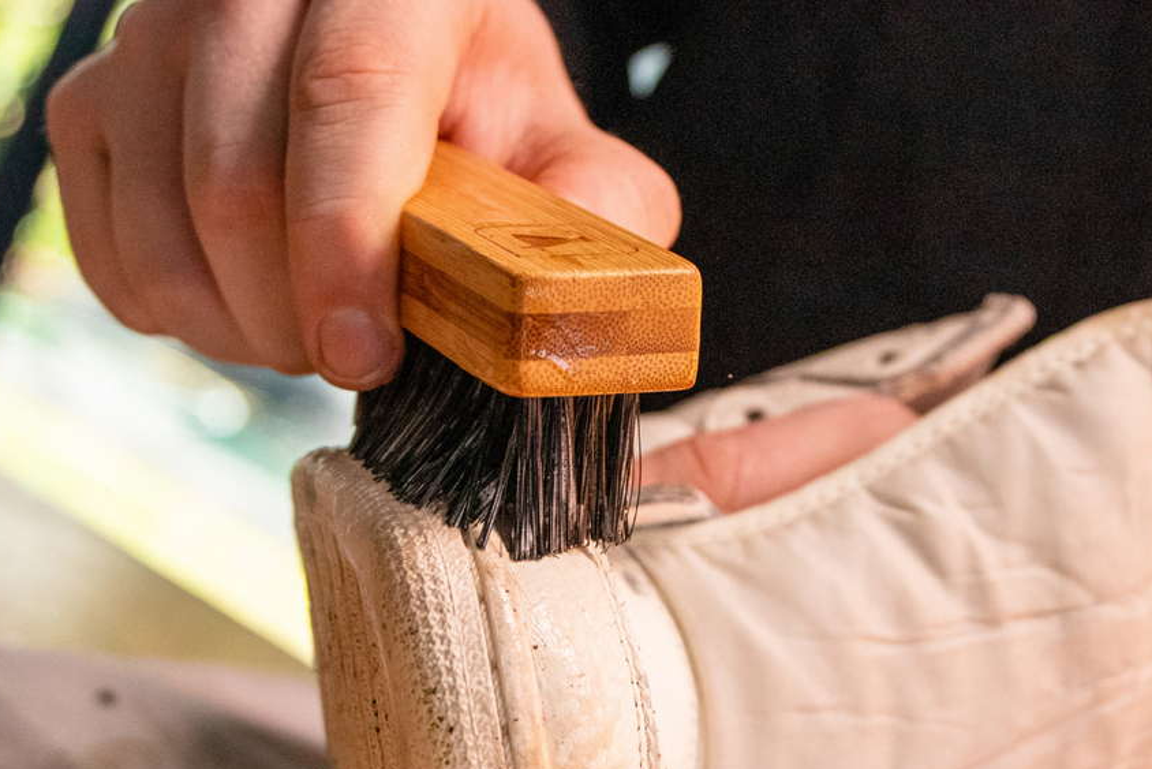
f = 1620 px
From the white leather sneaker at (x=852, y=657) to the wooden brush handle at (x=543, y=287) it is 133 millimeters.
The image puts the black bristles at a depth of 280 millimeters.
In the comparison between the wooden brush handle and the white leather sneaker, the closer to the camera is the wooden brush handle.
